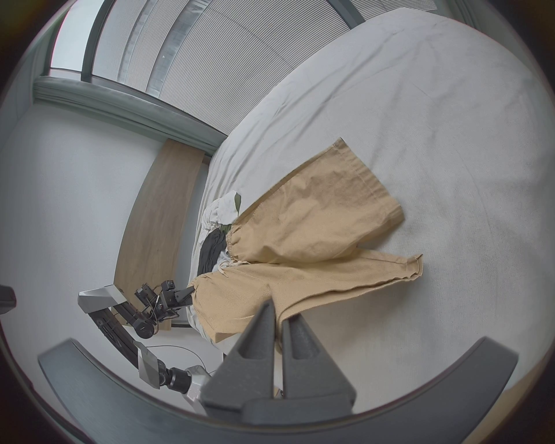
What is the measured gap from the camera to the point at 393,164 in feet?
0.70

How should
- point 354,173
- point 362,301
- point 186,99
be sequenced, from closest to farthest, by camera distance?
point 362,301, point 354,173, point 186,99

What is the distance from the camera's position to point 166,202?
0.96m

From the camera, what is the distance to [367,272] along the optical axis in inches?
7.35

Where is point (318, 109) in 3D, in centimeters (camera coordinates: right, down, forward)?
(13.1, -35.7, 39.5)

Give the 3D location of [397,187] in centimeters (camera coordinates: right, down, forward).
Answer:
(19.9, -5.8, 20.2)

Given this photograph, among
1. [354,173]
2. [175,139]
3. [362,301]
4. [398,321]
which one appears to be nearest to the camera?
[398,321]

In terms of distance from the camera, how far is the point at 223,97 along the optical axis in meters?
0.95

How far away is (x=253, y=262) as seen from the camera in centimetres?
39.1

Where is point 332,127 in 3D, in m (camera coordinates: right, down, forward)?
(0.147, -0.252, 0.340)

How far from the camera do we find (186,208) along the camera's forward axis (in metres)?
1.05

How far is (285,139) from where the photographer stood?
479mm

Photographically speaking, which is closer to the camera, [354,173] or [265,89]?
[354,173]

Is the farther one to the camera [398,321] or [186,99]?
[186,99]

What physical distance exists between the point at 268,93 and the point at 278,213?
0.97 meters

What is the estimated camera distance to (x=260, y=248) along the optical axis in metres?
0.35

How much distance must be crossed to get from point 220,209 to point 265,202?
29.3 centimetres

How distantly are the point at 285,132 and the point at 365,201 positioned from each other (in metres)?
0.41

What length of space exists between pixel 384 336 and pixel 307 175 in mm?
355

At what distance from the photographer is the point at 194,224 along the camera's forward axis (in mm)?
1082

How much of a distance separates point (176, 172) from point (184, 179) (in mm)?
91

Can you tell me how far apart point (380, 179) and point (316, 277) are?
0.20m

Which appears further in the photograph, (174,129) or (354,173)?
(174,129)
